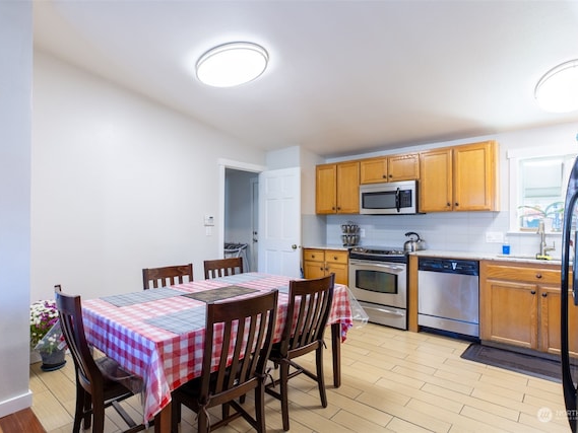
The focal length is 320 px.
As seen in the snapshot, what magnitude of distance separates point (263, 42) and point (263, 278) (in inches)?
74.5

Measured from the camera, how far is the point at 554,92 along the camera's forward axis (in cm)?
270

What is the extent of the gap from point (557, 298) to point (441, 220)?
1435 millimetres

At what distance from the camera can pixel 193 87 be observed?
10.7ft

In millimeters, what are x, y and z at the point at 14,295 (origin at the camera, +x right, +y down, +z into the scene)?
(-1797, 519, 2112)

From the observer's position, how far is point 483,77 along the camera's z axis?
8.85 feet

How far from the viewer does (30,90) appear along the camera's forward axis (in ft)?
7.21

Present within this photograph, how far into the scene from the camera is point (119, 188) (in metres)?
3.33

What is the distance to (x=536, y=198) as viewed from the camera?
11.4ft

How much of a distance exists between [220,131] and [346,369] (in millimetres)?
3192

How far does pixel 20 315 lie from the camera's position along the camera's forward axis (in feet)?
7.02

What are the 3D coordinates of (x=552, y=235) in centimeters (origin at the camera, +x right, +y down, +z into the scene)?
(267, 20, 330)

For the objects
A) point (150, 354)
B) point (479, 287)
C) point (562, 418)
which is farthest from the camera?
point (479, 287)

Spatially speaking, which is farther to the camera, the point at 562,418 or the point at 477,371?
the point at 477,371

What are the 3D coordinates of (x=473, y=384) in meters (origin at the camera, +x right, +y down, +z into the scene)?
(1.41, 1.29, 2.49)

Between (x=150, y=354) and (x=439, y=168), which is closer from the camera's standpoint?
(x=150, y=354)

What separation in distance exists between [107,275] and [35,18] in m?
2.24

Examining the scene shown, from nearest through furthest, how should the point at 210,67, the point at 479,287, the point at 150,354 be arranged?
1. the point at 150,354
2. the point at 210,67
3. the point at 479,287

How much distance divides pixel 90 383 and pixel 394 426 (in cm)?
172

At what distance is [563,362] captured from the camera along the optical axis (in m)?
1.35

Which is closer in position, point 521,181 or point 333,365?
point 333,365

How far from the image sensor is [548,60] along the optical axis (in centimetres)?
241

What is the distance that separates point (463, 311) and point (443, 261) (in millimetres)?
543
